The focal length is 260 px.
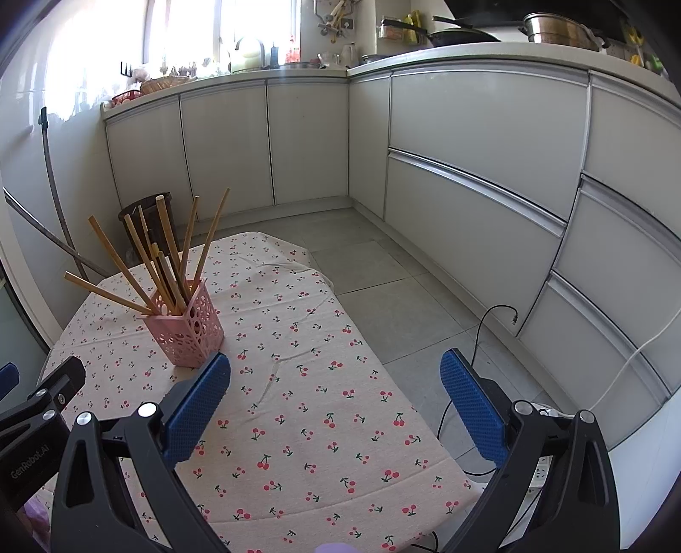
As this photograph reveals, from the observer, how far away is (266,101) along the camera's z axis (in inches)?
38.10

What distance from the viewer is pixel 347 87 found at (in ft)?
3.435

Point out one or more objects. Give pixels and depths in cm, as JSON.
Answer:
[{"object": "grey floor tiles", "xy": [382, 298], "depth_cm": 83.4}, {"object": "holder", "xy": [187, 331], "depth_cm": 25.9}]

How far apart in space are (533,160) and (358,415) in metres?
0.576

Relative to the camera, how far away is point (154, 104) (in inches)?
29.54

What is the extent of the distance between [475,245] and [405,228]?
0.358 meters

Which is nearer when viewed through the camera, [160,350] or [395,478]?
[395,478]

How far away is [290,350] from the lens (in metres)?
0.338

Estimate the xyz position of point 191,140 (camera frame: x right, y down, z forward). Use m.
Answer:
(-0.666, -0.618, 0.931)

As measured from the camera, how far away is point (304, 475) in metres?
0.202

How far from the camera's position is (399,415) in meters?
0.259

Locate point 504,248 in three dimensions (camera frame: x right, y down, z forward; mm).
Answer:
(404, -70, 557)

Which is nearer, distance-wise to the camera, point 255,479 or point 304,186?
point 255,479

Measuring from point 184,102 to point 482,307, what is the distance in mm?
1400

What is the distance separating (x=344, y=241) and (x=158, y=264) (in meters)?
0.910

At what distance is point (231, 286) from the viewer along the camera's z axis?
0.439 m

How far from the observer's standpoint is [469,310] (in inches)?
30.69

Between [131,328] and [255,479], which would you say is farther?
[131,328]
